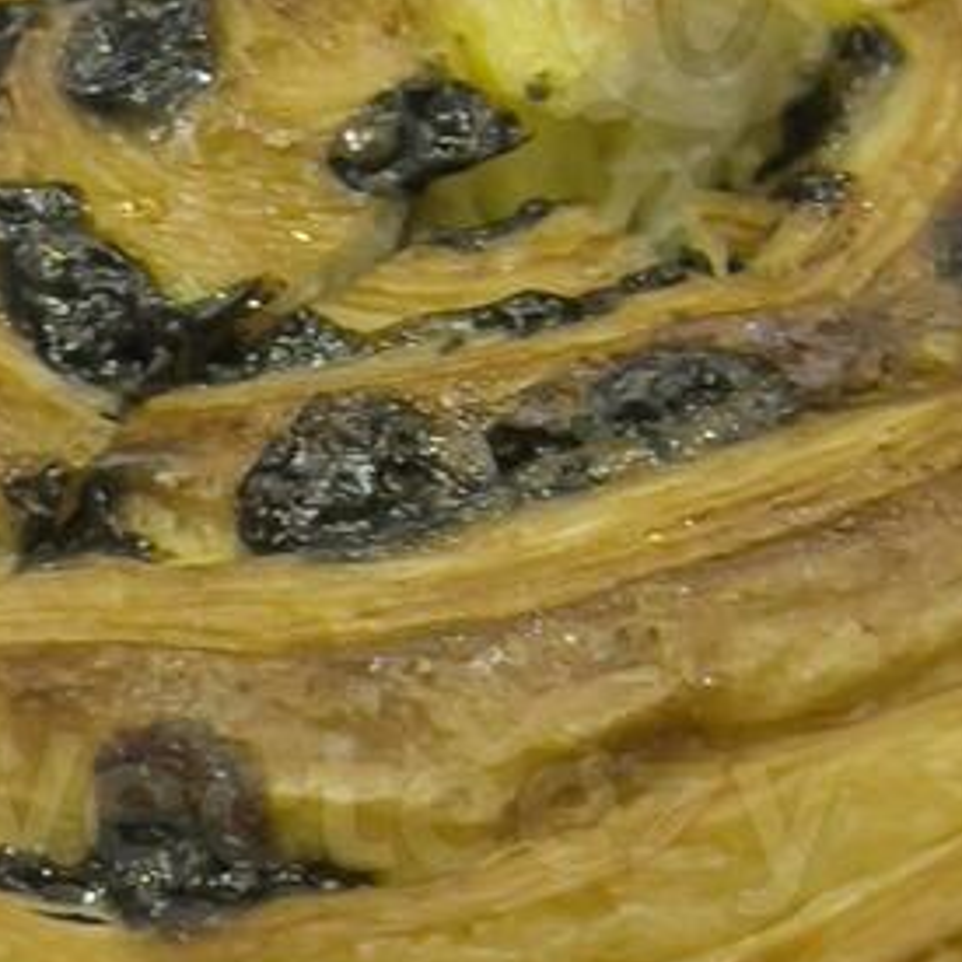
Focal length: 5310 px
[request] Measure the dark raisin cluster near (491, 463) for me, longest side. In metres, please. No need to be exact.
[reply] 0.03 m
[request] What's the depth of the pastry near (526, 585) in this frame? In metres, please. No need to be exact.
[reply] 0.28 m
